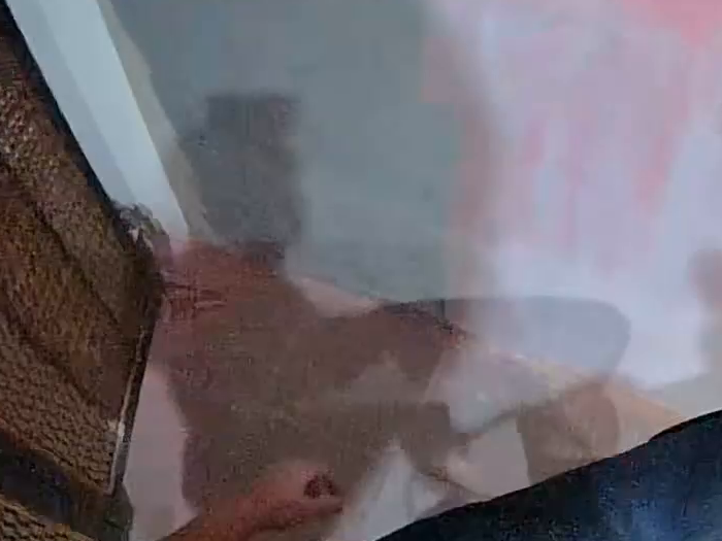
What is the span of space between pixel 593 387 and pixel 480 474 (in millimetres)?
292

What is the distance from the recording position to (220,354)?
1.328m

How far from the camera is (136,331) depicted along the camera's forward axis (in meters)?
1.211

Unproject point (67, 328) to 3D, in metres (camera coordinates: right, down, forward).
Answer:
(-0.469, 0.072, 0.934)

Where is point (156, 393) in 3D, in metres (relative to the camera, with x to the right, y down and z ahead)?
(-0.442, 0.251, 1.293)

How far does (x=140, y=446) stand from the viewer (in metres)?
1.254

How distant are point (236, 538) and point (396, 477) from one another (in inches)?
14.72

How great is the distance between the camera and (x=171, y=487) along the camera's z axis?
1.239 m

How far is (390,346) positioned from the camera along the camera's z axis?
1289 mm

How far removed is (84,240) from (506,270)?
73.5 cm

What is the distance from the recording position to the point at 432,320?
127.6cm

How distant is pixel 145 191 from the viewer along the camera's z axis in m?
1.324

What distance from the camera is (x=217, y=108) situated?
1.112 metres

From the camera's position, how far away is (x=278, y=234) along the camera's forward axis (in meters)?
1.337

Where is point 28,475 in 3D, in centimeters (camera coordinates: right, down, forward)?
(-49.4, 27.4, 80.1)
